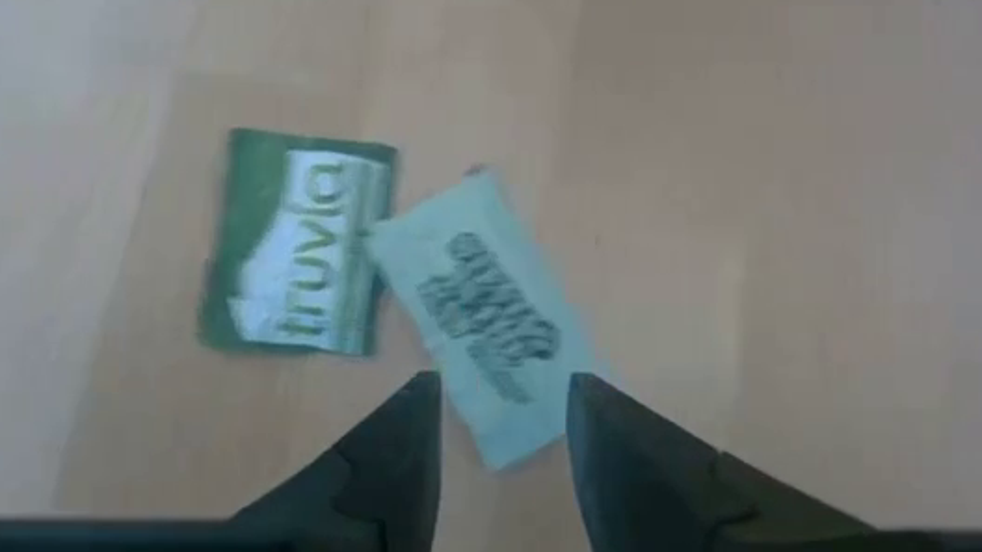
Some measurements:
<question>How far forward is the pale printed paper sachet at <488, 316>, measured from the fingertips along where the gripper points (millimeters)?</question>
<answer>31</answer>
